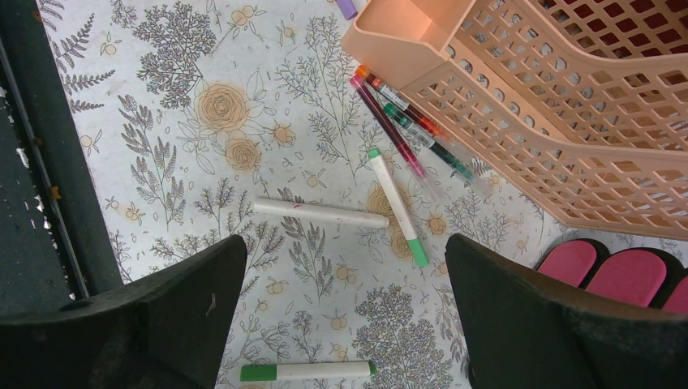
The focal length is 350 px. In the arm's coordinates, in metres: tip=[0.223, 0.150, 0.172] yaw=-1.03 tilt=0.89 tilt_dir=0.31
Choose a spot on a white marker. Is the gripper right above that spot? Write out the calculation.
White marker: pixel (321, 214)
Going straight down, the gripper lands at: (296, 217)
Gap right in the picture ≈ 0.023 m
Gap up in the picture ≈ 0.003 m
Picture right, in the arm's axes = (cos(yaw), sin(yaw)) = (cos(-1.03), sin(-1.03)) = (0.515, -0.857)
Picture up, in the arm's axes = (-sin(yaw), cos(yaw)) = (0.857, 0.515)
Move = gap right · picture right + gap up · picture up = 0.023 · (0.515, -0.857) + 0.003 · (0.857, 0.515) = (0.014, -0.018) m
Goal = tip + move = (0.223, 0.150) + (0.014, -0.018) = (0.237, 0.132) m
Distance to move = √(0.014² + (-0.018)²) = 0.023 m
Lined up (within 0.02 m)? 0.023 ≥ 0.02, so no
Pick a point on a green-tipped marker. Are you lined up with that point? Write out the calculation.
Green-tipped marker: pixel (397, 207)
Going straight down, the gripper lands at: (296, 217)
Gap right in the picture ≈ 0.094 m
Gap up in the picture ≈ 0.008 m
Picture right, in the arm's axes = (cos(yaw), sin(yaw)) = (cos(-1.03), sin(-1.03)) = (0.515, -0.857)
Picture up, in the arm's axes = (-sin(yaw), cos(yaw)) = (0.857, 0.515)
Move = gap right · picture right + gap up · picture up = 0.094 · (0.515, -0.857) + 0.008 · (0.857, 0.515) = (0.055, -0.076) m
Goal = tip + move = (0.223, 0.150) + (0.055, -0.076) = (0.278, 0.074) m
Distance to move = √(0.055² + (-0.076)²) = 0.094 m
Lined up (within 0.02 m)? 0.094 ≥ 0.02, so no
